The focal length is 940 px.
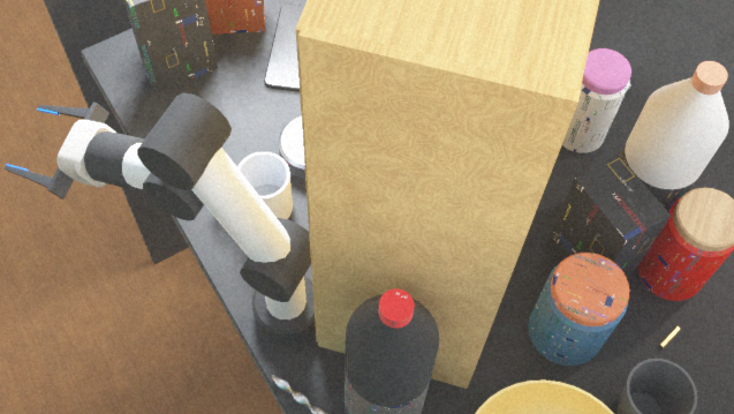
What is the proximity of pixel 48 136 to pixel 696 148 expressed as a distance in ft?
5.669

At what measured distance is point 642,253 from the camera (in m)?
1.096

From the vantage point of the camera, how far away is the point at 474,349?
3.239 feet

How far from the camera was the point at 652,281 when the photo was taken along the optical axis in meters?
1.139

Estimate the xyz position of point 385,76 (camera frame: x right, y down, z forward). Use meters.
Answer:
(0.012, -0.085, 0.616)

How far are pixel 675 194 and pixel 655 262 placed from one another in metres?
0.094

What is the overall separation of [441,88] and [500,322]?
22.92 inches

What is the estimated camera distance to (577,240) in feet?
3.631

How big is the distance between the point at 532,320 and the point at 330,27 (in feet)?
1.953

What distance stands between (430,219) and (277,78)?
0.582 m

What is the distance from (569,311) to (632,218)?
0.404 feet

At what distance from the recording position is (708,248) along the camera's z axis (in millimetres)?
1031

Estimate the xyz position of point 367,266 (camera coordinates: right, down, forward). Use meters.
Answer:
(0.000, 0.056, 0.883)

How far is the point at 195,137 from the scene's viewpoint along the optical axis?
849 millimetres

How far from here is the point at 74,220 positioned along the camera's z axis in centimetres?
218.1

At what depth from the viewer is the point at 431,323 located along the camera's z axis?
0.873m

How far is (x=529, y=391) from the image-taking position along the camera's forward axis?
1.053 m

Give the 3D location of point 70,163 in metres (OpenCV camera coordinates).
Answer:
(-0.316, -0.047, 0.991)
